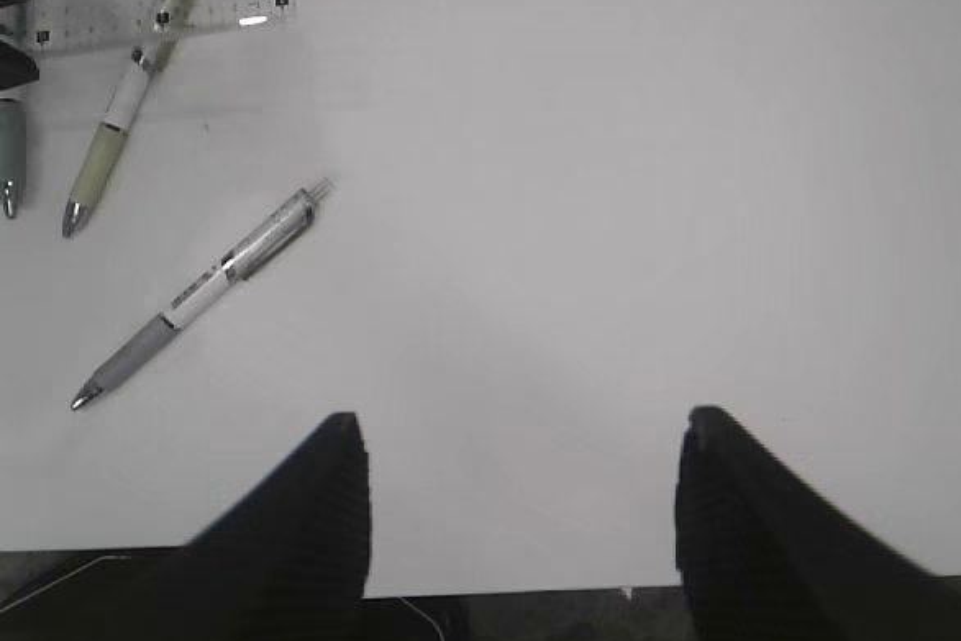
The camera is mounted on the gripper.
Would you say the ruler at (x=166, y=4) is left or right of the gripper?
left
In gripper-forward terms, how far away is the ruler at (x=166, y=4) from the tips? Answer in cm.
32.0 cm
